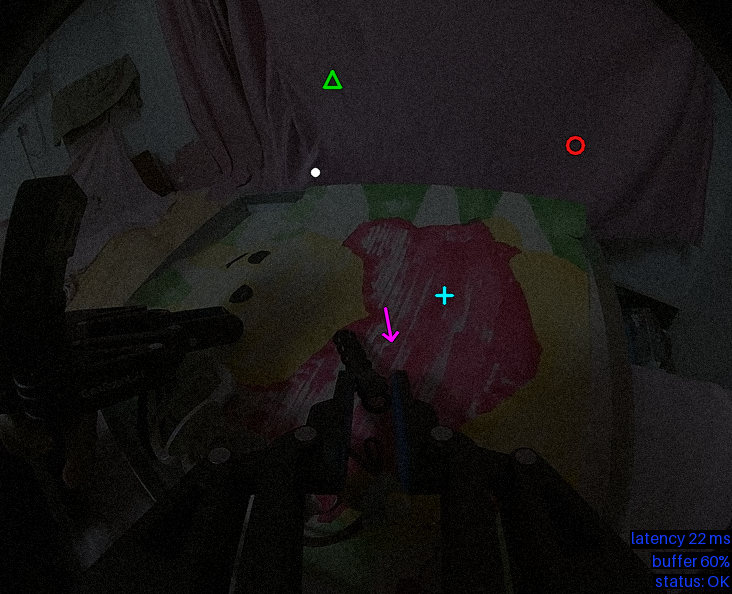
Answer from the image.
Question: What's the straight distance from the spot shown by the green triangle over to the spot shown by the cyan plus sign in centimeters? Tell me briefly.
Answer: About 81.2 cm.

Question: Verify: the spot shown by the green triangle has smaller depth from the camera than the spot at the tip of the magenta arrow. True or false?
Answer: False.

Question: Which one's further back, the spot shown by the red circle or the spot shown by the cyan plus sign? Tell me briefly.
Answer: The spot shown by the red circle is more distant.

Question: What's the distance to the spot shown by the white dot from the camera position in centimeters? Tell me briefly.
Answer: It's 71.8 cm away.

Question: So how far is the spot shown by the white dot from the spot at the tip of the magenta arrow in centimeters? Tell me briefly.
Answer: Close to 70.7 cm.

